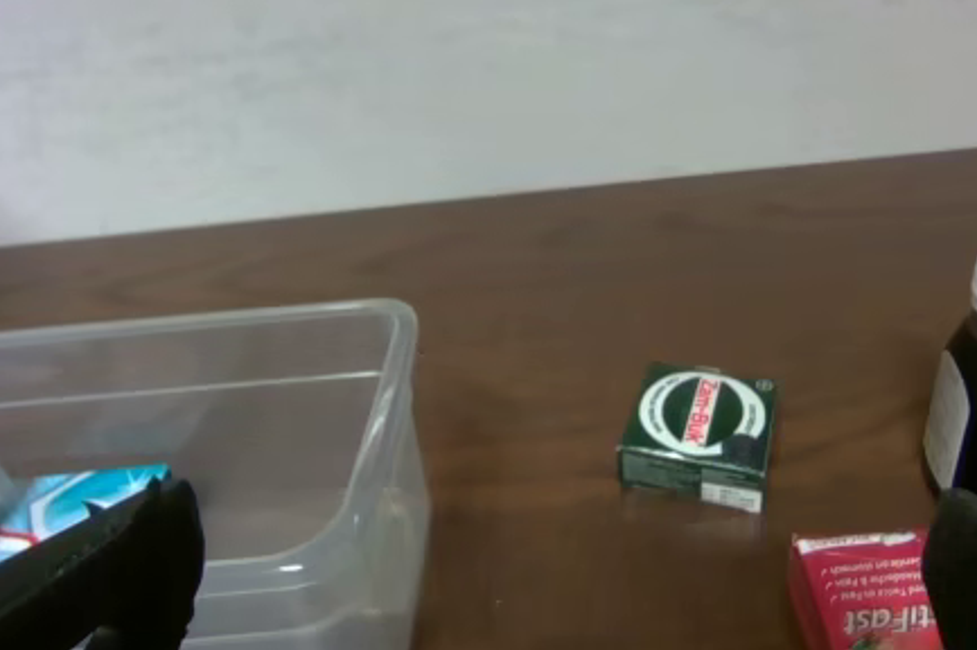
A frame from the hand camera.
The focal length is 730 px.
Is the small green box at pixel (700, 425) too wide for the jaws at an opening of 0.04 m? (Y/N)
Y
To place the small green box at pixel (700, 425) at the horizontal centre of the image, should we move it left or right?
left
